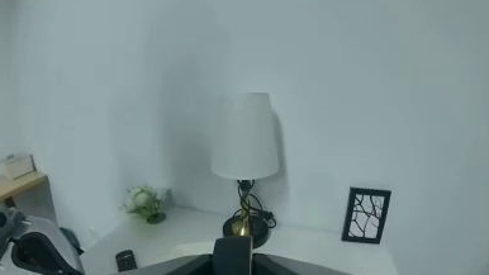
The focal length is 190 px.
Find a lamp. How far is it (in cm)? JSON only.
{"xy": [246, 151], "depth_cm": 38.7}
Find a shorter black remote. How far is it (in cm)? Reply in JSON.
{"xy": [126, 259], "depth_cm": 41.0}
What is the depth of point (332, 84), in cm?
41.0
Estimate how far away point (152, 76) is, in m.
0.557
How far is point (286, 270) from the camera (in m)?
0.081
